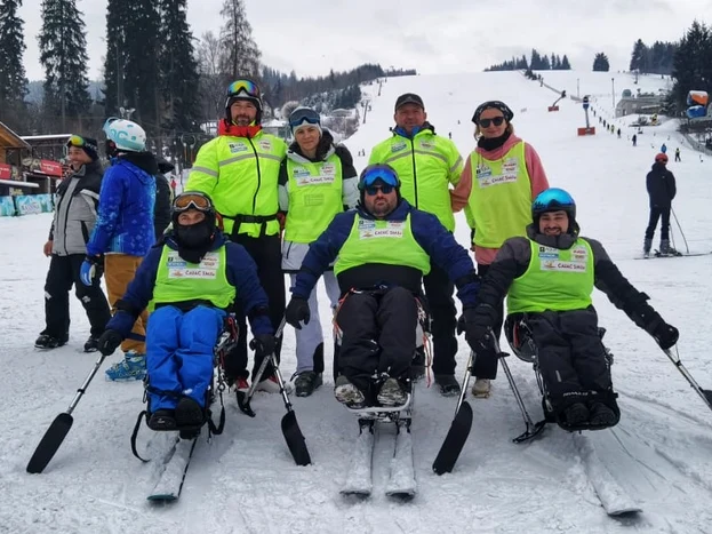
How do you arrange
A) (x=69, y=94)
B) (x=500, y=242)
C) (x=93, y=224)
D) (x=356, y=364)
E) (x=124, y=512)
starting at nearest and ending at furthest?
1. (x=124, y=512)
2. (x=356, y=364)
3. (x=500, y=242)
4. (x=93, y=224)
5. (x=69, y=94)

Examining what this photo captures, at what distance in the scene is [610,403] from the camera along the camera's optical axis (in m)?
2.77

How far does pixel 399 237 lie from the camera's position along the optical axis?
11.6ft

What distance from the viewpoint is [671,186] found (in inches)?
403

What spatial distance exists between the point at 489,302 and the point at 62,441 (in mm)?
2477

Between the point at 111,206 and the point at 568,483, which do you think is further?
the point at 111,206

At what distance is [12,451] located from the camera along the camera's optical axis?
3.12 metres

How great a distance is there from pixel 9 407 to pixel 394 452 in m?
2.67

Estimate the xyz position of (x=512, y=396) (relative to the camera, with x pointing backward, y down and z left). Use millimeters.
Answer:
(-3904, 903, -1096)

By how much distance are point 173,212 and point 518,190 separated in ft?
7.67

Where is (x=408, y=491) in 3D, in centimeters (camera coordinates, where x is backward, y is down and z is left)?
(-253, 101, -24)

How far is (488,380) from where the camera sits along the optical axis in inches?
156

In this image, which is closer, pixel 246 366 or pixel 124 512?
pixel 124 512

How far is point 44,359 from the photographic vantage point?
494 centimetres

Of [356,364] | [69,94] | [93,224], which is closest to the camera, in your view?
[356,364]

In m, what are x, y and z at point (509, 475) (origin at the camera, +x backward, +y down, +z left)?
(-2.79, 1.04, -0.77)

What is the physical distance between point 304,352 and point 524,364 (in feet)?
6.14

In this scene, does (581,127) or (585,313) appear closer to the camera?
(585,313)

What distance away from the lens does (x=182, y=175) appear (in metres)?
33.6

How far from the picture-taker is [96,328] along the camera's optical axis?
513 cm

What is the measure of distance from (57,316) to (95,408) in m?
1.91

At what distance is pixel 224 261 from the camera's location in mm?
3511

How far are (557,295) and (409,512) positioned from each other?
1.62 meters
